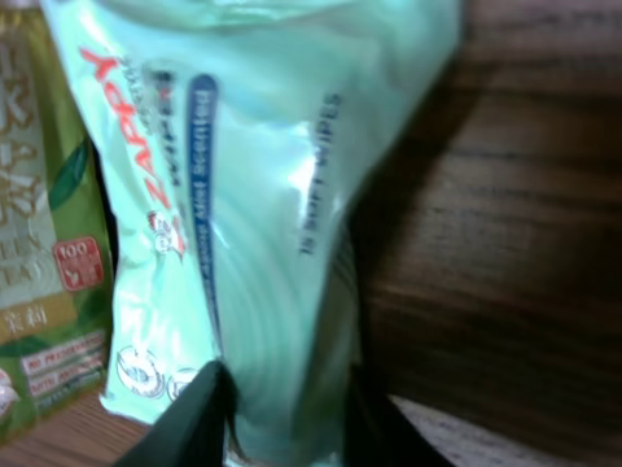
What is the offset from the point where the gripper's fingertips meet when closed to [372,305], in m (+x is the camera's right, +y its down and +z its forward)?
(0.021, -0.018, 0.004)

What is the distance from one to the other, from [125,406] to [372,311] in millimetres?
72

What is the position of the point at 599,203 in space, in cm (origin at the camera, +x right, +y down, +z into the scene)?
(5.0, -0.5, 7.6)

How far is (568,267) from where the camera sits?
0.081 m

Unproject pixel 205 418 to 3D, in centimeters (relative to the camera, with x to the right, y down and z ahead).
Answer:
(-1.8, 3.2, 7.1)

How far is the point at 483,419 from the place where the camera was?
94 millimetres

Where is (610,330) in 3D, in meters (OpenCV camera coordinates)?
(0.055, 0.018, 0.080)

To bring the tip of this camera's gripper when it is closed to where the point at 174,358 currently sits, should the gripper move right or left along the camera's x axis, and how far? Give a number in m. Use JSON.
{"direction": "left", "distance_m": 0.026}

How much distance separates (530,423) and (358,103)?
2.94 inches

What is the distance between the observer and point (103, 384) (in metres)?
0.125

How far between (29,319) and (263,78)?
0.094 metres

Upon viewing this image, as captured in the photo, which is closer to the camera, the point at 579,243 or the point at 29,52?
the point at 579,243

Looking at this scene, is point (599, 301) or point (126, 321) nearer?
point (599, 301)

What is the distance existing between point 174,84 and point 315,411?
0.226 ft

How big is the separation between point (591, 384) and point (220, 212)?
0.078 meters

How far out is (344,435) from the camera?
92mm

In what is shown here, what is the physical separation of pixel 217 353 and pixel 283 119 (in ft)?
0.165

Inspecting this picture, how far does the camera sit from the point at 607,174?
75 millimetres

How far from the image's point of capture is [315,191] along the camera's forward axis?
0.239ft

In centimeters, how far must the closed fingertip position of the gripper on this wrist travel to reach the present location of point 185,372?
2.3

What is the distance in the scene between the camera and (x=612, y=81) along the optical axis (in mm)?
72

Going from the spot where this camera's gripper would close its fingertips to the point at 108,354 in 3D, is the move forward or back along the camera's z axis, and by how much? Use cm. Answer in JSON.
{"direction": "forward", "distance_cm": 3.2}

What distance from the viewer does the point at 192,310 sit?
0.297ft

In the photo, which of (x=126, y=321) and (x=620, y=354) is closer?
(x=620, y=354)

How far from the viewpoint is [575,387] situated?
0.085m
